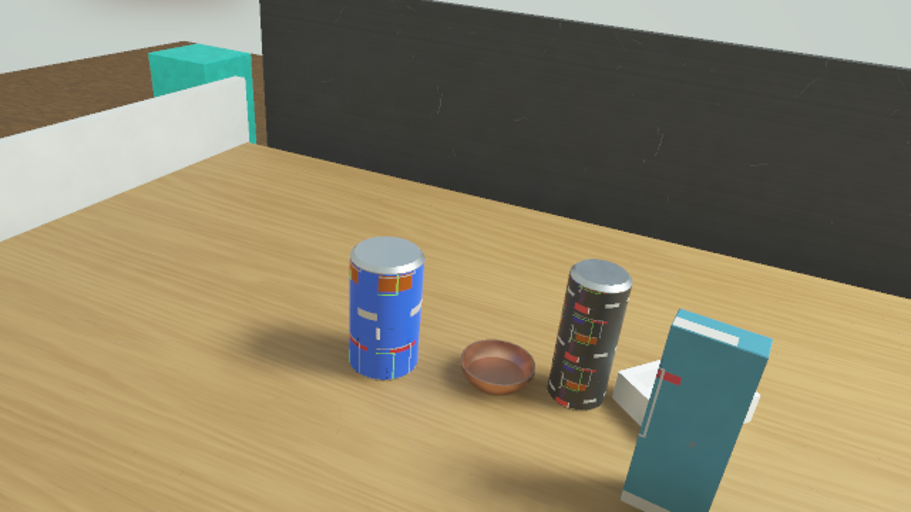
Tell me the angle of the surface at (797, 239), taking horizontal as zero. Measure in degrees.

90

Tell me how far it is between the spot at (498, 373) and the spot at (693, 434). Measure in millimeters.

212

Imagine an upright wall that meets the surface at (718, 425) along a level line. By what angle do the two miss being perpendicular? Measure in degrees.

90

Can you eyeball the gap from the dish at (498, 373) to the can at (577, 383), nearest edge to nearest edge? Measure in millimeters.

14

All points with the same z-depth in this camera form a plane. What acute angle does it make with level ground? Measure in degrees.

62

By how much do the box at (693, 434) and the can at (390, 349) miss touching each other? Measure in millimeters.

215

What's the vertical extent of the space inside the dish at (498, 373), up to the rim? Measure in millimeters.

16

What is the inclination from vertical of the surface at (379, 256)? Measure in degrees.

90

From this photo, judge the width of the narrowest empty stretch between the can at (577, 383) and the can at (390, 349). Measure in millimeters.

126

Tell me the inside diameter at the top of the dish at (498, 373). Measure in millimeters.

67

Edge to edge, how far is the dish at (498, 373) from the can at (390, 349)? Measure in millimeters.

41

